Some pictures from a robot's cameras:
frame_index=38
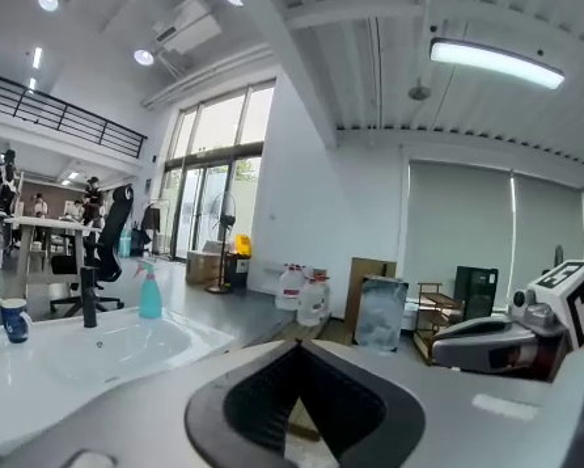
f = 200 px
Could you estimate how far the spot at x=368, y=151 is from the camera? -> 2.73 m
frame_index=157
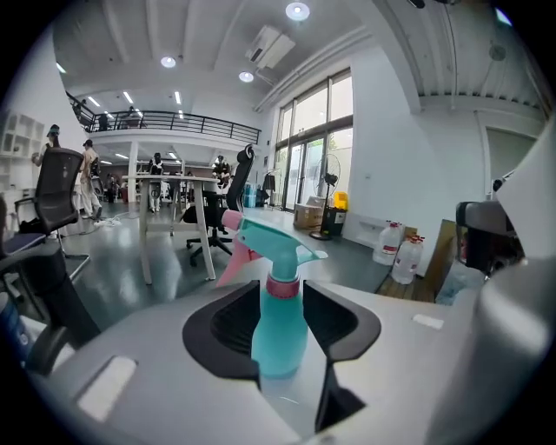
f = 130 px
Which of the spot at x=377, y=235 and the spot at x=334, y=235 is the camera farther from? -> the spot at x=334, y=235
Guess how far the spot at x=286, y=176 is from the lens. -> 4.45 m
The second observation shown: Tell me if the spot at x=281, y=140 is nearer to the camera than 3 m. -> no
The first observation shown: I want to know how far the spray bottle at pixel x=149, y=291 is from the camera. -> 0.58 m
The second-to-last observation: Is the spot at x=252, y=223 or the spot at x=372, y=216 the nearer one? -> the spot at x=372, y=216
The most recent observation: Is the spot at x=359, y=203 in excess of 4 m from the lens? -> no
